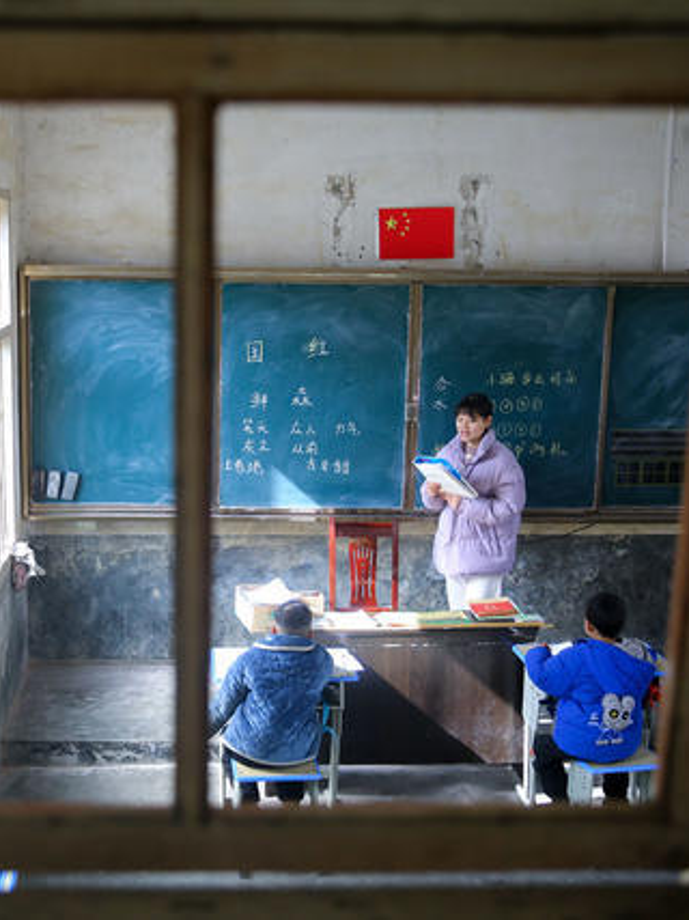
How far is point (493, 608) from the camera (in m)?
4.57
